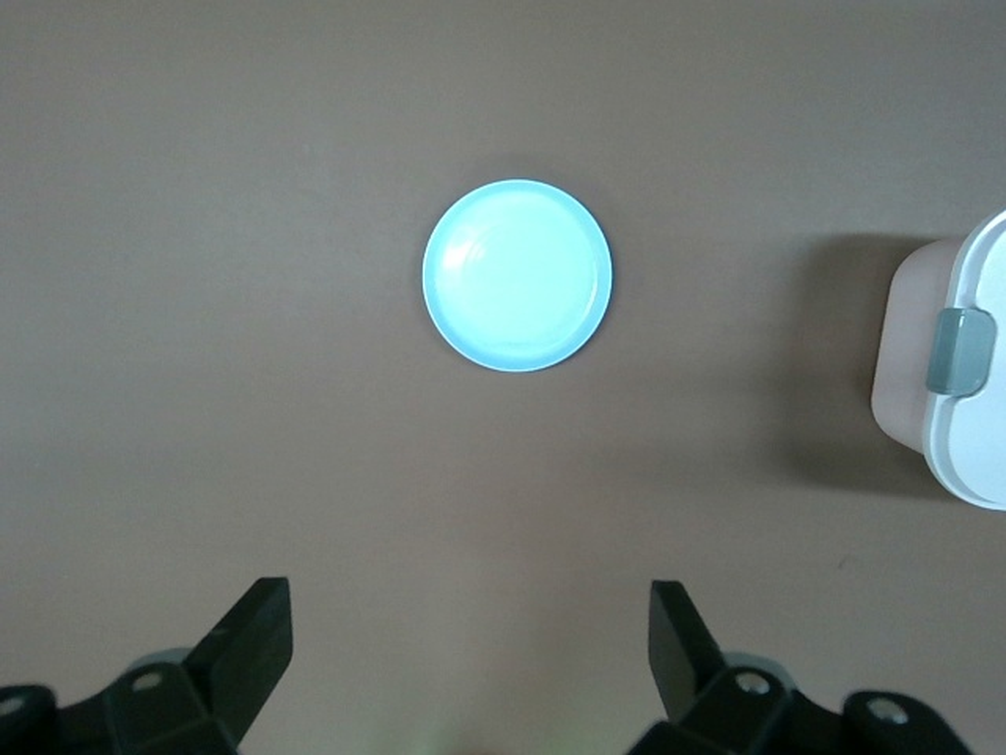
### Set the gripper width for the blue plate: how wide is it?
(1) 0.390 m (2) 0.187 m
2

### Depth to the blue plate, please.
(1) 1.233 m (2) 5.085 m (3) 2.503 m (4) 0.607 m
4

